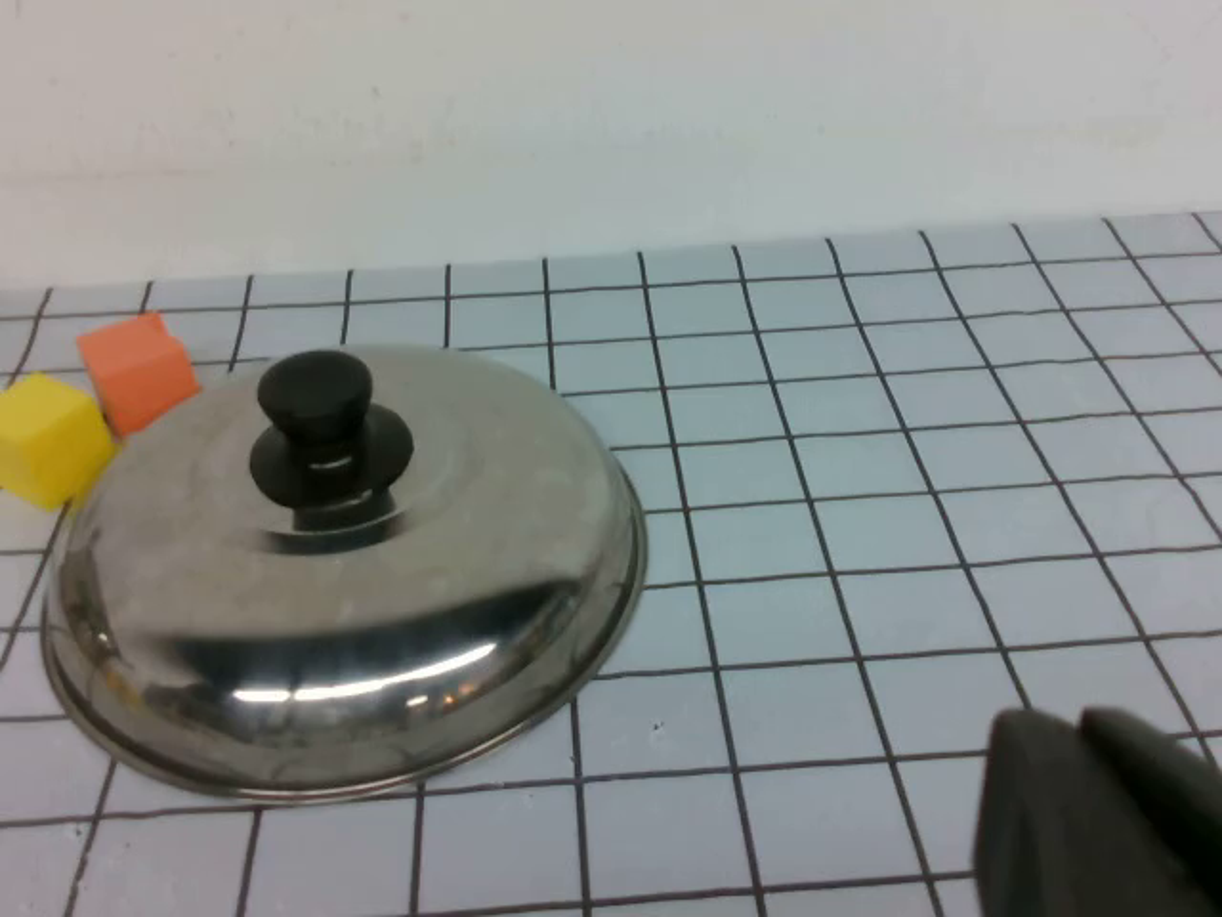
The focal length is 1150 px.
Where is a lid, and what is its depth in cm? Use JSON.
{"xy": [329, 600], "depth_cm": 36.4}
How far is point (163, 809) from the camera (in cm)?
35.2
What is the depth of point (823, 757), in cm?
36.7
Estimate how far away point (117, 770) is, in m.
0.362
